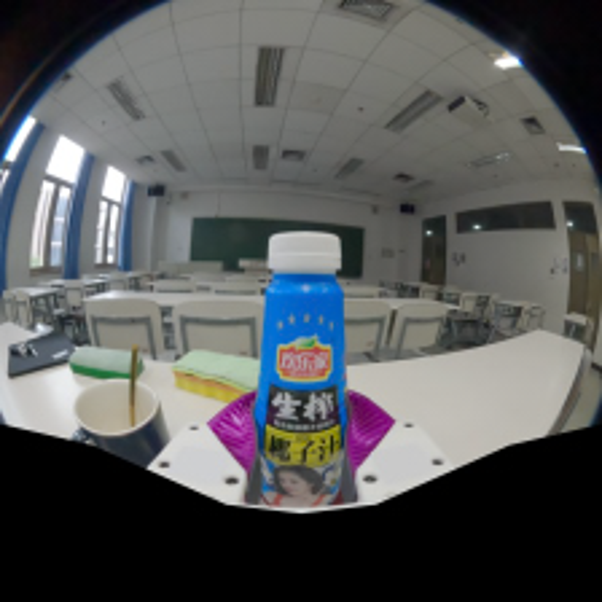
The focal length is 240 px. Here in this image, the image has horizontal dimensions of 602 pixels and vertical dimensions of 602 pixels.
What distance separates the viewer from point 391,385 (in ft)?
1.454

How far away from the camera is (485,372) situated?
46.0cm

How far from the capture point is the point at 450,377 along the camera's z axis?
45.5 cm

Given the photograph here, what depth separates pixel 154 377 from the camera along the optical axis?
402 millimetres

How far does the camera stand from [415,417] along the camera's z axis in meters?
0.325

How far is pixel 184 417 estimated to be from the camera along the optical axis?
11.80 inches

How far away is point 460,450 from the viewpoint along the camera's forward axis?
0.221 metres

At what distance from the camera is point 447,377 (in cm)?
45.8
